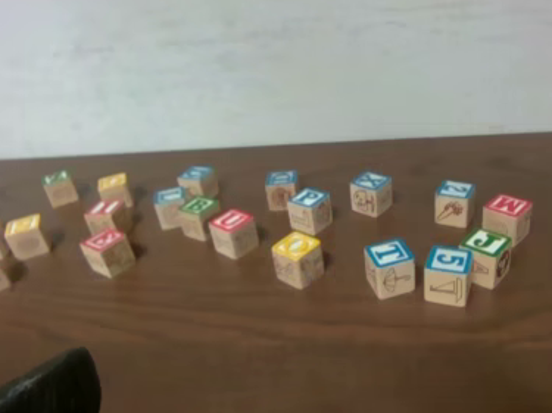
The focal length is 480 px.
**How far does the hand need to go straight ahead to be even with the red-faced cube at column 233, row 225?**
Approximately 30.1 cm.

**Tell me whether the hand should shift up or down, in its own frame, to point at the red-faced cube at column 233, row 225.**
Down.

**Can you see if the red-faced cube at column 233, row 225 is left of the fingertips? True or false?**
True.

